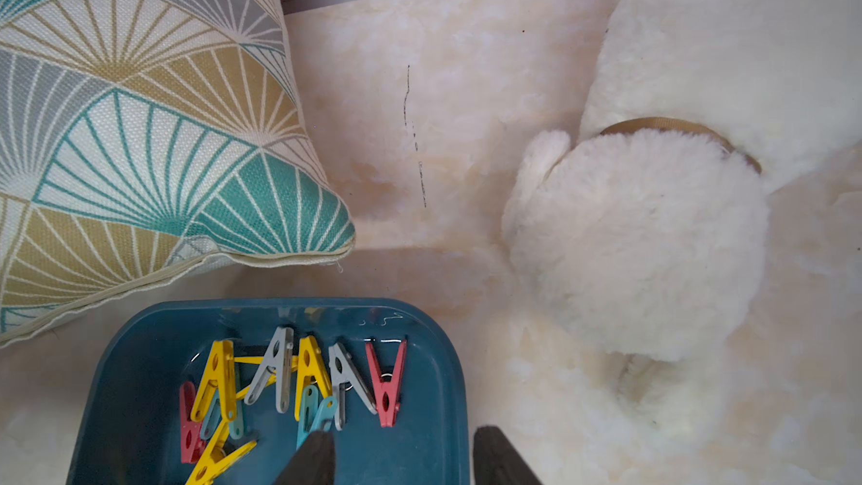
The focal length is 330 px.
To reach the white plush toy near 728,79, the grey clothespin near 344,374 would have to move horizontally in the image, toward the right.
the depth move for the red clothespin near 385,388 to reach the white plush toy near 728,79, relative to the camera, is closer
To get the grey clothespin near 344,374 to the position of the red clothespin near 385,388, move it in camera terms 3.1 cm right, 0.7 cm down and 0.8 cm back.
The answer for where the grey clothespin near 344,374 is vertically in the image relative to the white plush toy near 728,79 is down.
